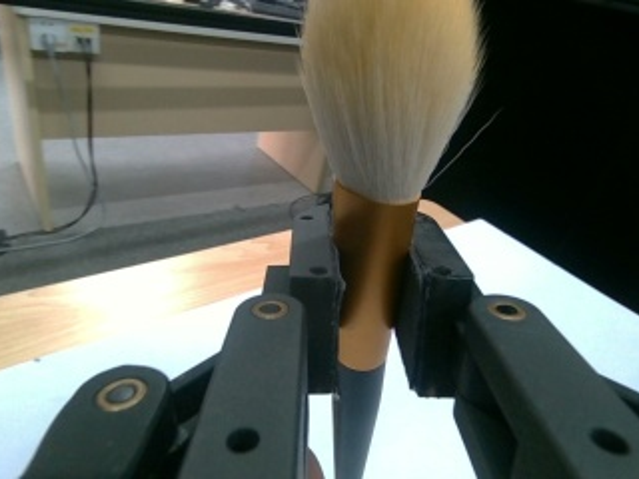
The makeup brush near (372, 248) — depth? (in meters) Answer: 0.09 m.
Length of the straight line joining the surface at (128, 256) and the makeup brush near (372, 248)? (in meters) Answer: 1.60 m.
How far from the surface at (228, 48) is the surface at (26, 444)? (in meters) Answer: 1.50 m.
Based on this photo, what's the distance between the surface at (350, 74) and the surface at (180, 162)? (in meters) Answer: 2.23 m.
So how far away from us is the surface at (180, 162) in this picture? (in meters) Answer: 2.16 m.
